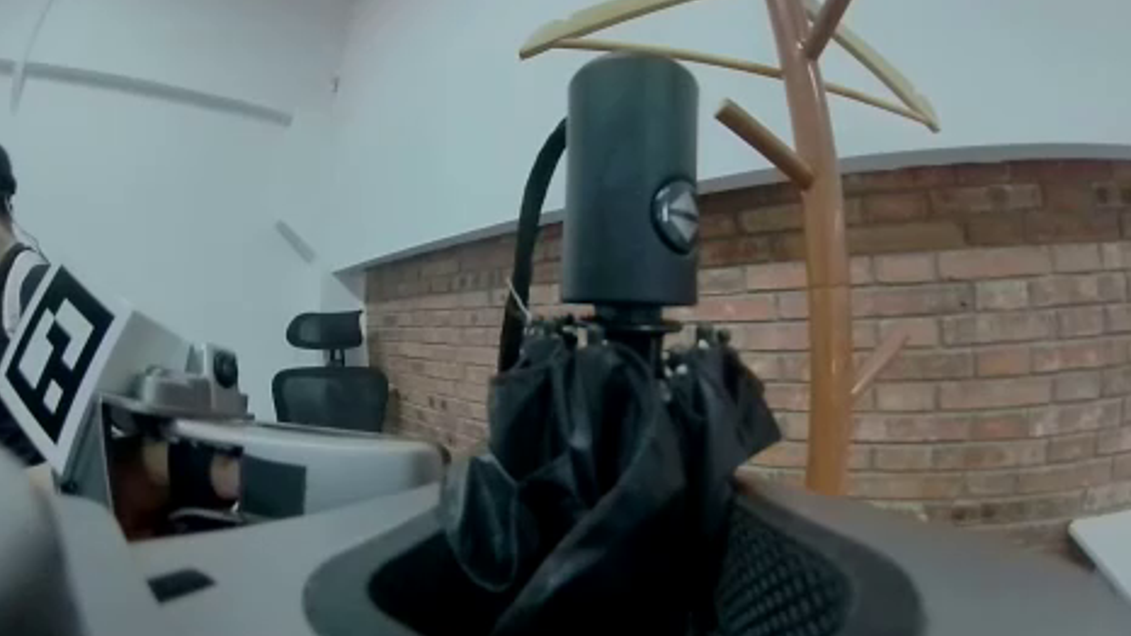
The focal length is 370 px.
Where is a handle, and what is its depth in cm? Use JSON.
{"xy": [629, 205], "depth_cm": 9.3}
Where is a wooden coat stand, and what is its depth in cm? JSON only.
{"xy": [826, 263], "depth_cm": 24.6}
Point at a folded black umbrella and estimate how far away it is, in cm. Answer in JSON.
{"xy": [605, 479], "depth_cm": 7.6}
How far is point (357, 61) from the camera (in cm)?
134.1
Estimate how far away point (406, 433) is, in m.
1.324
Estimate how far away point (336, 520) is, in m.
0.062
